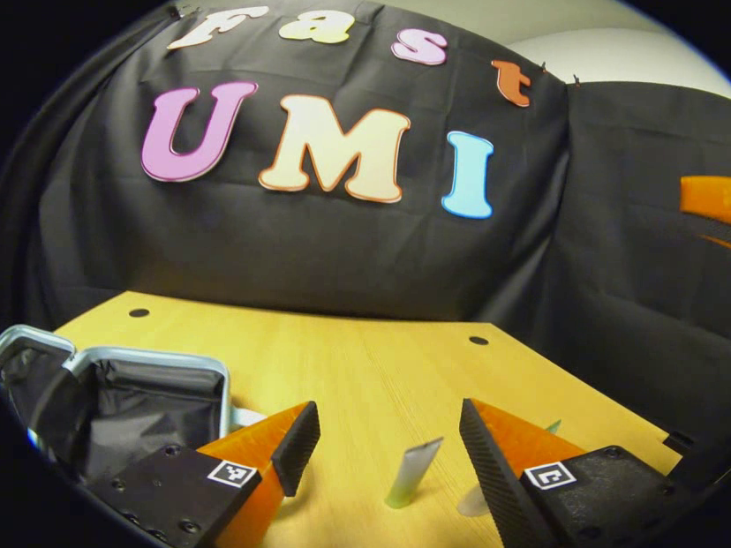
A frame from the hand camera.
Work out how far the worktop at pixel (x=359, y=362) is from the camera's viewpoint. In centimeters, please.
46.5
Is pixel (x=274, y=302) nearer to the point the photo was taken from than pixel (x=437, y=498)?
No.
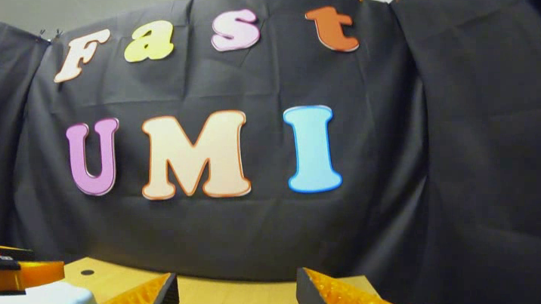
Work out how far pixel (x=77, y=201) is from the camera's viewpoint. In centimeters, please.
70.6
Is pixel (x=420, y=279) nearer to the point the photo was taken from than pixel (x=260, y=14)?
Yes.
